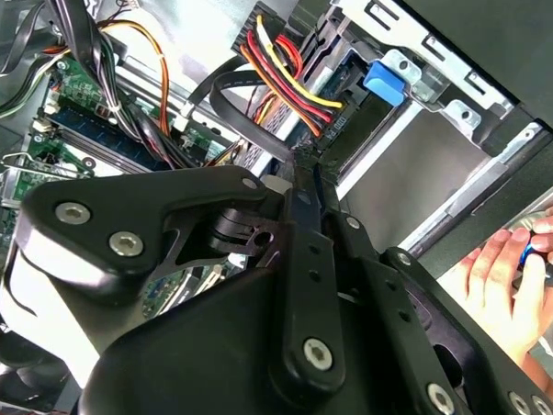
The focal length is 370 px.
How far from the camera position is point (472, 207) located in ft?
0.529

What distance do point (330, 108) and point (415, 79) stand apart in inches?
1.38

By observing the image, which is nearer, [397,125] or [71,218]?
[71,218]

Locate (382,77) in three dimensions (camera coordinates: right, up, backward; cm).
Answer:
(4.2, 5.1, -14.2)

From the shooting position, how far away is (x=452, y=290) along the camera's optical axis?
1.404 ft

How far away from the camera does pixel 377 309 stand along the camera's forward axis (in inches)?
3.29

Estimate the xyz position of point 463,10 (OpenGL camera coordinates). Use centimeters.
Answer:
(6.2, 6.5, -11.8)

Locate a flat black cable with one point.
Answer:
(252, 132)

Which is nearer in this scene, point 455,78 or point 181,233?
point 181,233

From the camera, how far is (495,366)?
0.280ft

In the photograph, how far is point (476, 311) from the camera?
15.82 inches

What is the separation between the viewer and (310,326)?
6.9 centimetres

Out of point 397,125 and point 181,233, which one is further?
point 397,125

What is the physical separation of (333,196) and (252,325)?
74mm

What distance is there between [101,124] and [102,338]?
273 mm

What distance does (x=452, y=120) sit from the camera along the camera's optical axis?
0.162m

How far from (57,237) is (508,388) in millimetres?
99

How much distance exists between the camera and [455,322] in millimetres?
98
